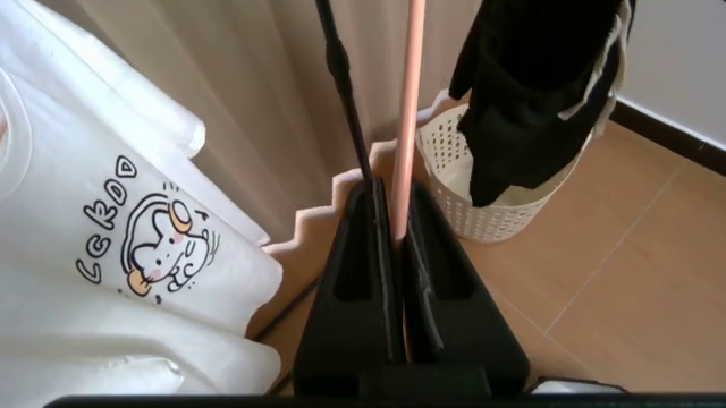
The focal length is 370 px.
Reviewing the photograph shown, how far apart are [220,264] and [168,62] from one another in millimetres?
378

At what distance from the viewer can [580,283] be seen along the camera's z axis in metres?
1.123

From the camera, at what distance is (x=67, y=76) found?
1.523 ft

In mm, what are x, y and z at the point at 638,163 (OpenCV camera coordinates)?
(979, -141, 1285)

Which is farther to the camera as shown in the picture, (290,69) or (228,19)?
(290,69)

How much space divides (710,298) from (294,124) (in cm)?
127.6

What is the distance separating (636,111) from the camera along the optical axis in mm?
1303

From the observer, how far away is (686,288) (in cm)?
107.0

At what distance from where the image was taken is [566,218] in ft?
4.036

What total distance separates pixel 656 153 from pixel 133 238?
158.4 centimetres

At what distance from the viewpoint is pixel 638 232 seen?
1.168 meters

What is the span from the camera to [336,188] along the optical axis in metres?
1.415

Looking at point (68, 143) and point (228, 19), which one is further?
point (228, 19)

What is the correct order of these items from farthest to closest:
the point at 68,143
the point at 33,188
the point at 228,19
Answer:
the point at 228,19, the point at 68,143, the point at 33,188

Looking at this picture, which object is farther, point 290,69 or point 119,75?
point 290,69

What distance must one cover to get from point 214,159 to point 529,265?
38.29 inches

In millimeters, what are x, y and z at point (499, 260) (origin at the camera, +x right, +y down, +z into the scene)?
(456, 180, 1196)

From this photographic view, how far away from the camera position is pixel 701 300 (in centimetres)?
104.7

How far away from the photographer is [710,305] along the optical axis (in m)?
1.039

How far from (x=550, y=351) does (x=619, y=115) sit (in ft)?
2.994

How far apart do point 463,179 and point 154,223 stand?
105.3 cm

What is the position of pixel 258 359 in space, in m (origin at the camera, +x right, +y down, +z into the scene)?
(-0.197, 0.308, 0.733)

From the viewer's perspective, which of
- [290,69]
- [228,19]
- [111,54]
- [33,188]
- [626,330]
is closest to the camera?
[33,188]
